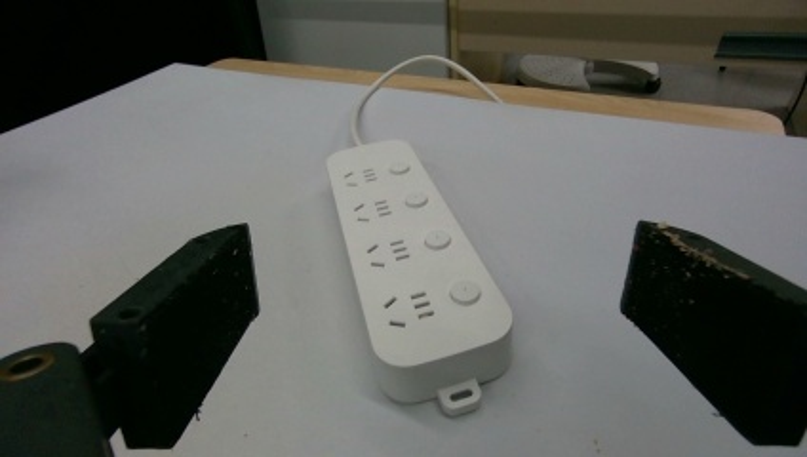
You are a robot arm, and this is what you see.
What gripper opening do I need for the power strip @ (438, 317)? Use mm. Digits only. 66
